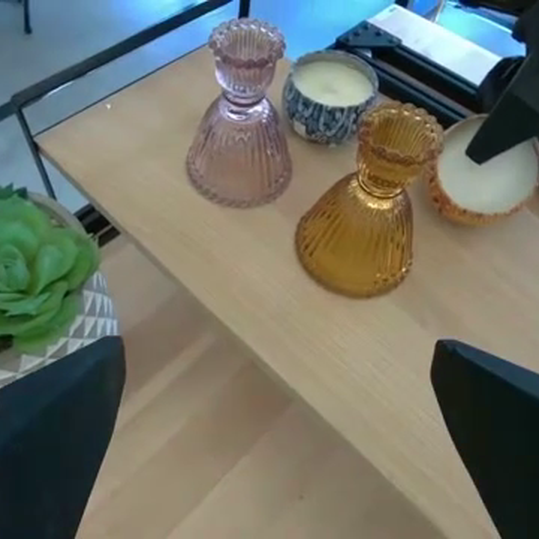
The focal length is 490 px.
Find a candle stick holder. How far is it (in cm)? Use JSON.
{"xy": [355, 229], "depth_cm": 25.5}
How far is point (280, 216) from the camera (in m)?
0.302
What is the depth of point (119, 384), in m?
0.105
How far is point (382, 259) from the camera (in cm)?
26.3
